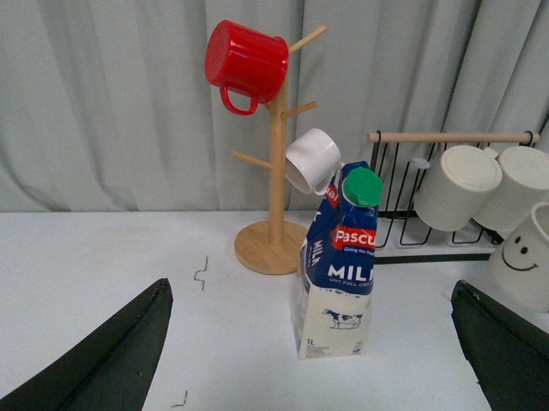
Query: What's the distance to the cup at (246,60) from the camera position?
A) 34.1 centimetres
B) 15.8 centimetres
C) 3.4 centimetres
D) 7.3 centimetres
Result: A
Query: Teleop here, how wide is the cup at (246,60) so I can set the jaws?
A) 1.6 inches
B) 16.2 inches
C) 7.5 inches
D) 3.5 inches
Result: D
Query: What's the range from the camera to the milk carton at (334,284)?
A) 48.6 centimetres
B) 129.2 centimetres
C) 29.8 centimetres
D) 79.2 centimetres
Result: C
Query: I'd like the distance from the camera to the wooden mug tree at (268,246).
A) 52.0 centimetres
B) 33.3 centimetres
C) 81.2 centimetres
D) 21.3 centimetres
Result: A
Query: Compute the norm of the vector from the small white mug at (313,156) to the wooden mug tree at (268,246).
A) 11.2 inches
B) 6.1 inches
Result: B
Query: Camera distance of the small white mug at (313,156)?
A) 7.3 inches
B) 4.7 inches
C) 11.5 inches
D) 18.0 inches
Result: D
